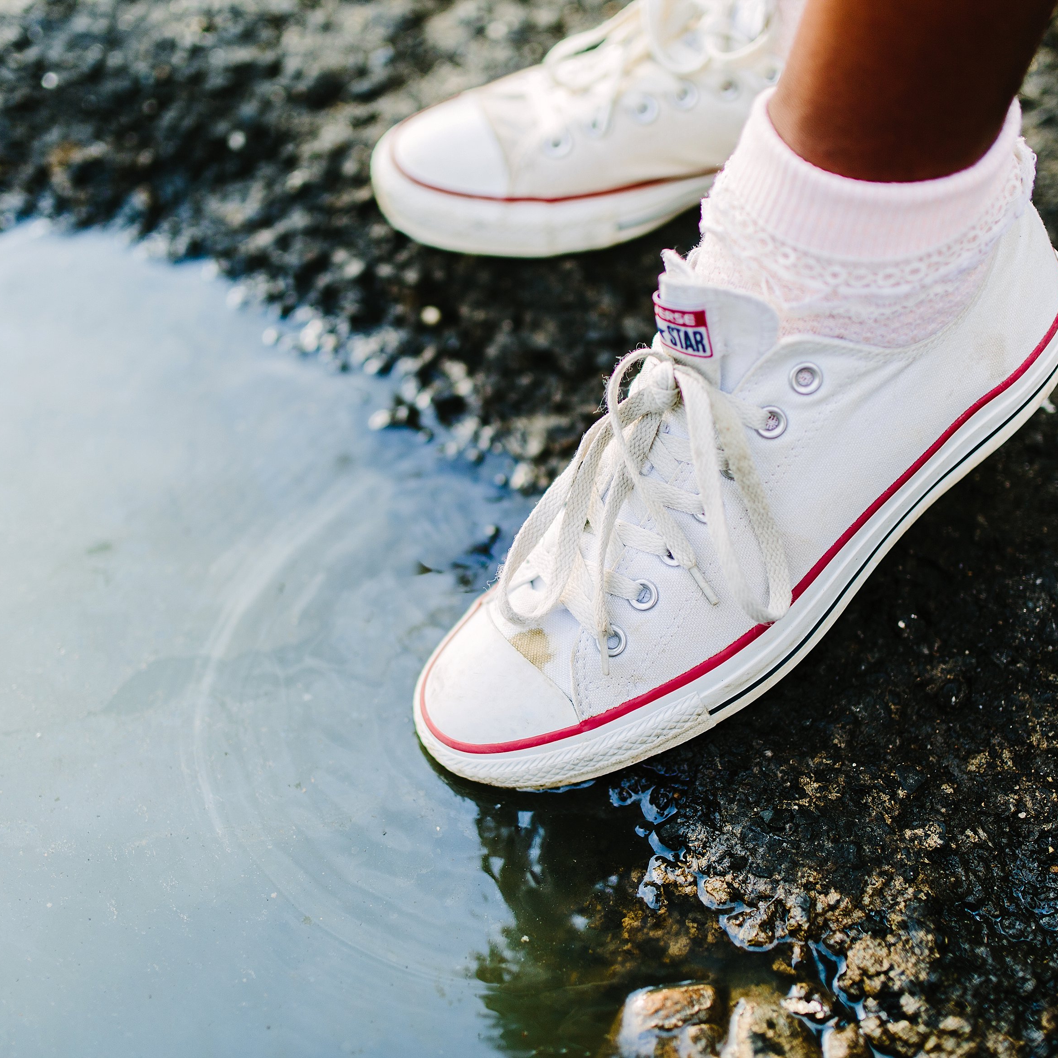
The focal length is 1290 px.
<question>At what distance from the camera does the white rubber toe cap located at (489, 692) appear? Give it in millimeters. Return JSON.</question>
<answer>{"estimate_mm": 413}</answer>
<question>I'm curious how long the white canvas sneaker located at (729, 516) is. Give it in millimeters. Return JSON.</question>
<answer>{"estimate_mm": 252}</answer>
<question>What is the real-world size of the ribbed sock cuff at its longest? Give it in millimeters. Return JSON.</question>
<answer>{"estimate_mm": 76}</answer>
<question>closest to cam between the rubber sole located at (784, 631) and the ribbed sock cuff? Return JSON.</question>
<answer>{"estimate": "ribbed sock cuff"}</answer>
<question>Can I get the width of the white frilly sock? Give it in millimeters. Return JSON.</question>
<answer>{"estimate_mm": 86}</answer>
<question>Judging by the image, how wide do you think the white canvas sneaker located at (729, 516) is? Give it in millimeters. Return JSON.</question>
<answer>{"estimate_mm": 105}</answer>
